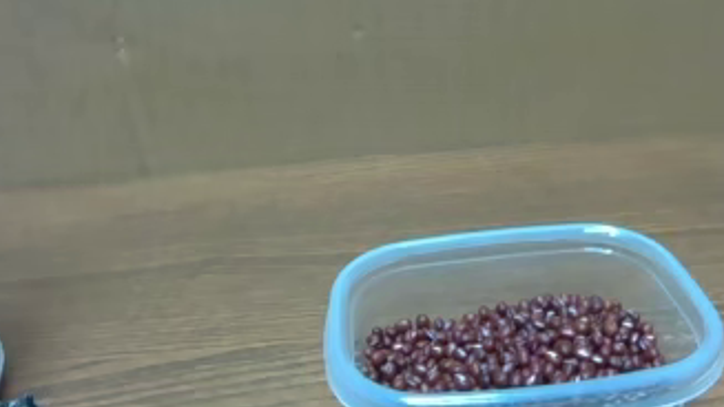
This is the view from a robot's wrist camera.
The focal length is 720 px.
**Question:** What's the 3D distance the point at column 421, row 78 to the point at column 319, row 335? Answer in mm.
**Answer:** 268 mm.

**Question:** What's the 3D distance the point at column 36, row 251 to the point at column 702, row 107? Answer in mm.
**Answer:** 554 mm.

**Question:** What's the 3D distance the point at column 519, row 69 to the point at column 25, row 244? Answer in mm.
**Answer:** 409 mm.

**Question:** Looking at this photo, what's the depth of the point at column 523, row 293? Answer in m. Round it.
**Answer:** 0.36 m.

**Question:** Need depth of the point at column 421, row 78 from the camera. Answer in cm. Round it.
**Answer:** 60 cm.

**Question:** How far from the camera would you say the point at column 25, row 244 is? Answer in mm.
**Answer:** 545 mm.

